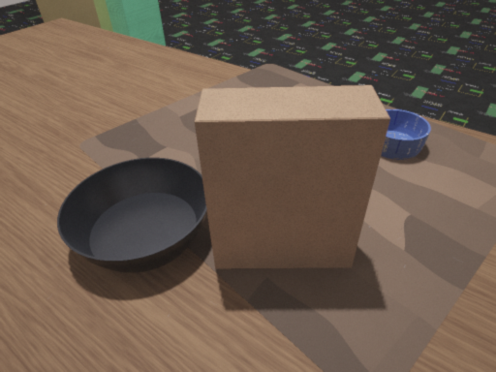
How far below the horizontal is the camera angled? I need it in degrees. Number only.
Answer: 41
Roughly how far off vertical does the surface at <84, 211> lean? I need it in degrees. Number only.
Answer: 26
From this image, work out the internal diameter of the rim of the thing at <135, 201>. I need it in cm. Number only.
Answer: 13
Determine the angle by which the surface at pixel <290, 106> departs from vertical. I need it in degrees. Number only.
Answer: 90
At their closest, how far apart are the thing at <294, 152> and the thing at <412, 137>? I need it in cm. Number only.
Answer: 13
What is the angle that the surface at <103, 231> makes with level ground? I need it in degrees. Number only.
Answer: 0
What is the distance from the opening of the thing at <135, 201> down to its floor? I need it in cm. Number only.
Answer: 4
